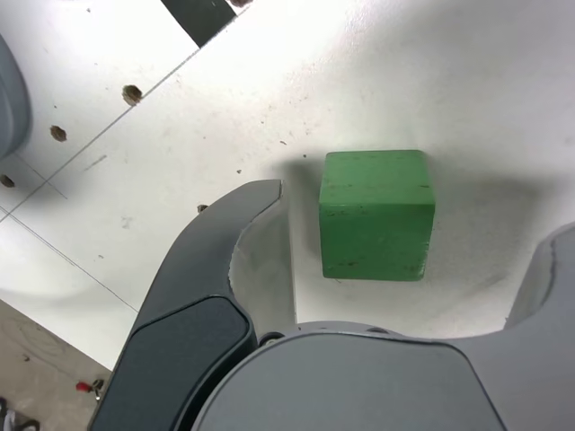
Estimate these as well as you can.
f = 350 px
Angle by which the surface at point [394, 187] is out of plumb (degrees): 2 degrees
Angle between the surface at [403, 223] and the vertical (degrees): 84 degrees
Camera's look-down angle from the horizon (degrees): 51 degrees
